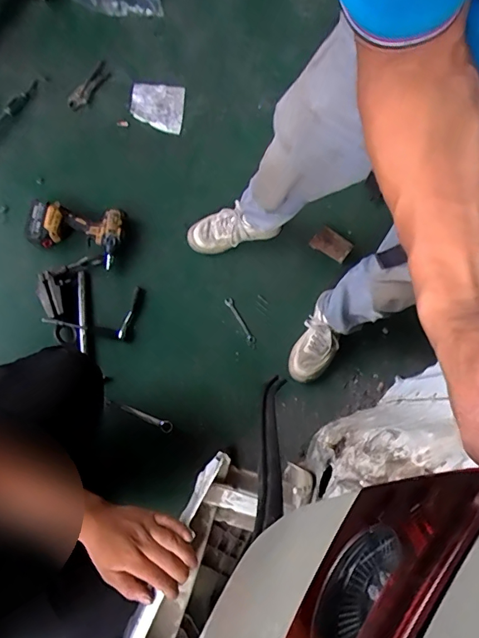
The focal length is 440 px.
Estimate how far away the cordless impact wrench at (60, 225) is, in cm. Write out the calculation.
Edge pixels: (29, 211), (121, 243)
Physical size across the view ≈ 25.7 cm
Size in the image = sqrt((121 - 29)^2 + (243 - 211)^2) = 97 px
Distance from the camera = focal length * physical size / size in the image = 440 * 25.7 / 97 = 116.6 cm
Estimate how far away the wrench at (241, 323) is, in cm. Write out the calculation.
Edge pixels: (227, 298), (254, 345)
Physical size across the view ≈ 14.5 cm
Size in the image = sqrt((254 - 227)^2 + (345 - 298)^2) = 54 px
Distance from the camera = focal length * physical size / size in the image = 440 * 14.5 / 54 = 118.1 cm
